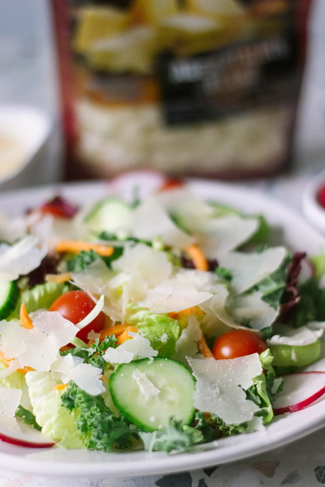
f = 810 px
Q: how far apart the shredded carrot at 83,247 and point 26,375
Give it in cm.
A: Approximately 9.8 centimetres
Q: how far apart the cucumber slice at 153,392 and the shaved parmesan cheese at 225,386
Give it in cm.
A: Approximately 3.5 centimetres
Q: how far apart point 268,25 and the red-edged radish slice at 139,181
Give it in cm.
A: Approximately 16.5 centimetres
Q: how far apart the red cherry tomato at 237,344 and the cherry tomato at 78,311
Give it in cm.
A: Approximately 8.2 centimetres
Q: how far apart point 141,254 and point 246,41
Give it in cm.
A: Approximately 26.0 centimetres
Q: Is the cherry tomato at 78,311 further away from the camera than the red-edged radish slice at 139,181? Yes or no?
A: No
